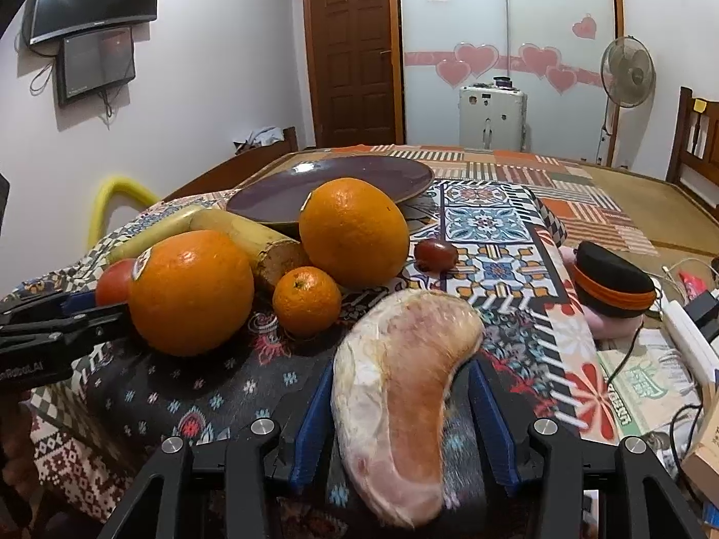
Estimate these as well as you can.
open gripper how much for the peeled pomelo segment seen at column 405, row 400?
approx. 1.5 inches

What is the Euclidean distance between the peeled pomelo segment seen at column 405, row 400 and the small dark red fruit seen at column 436, row 254?
approx. 4.3 inches

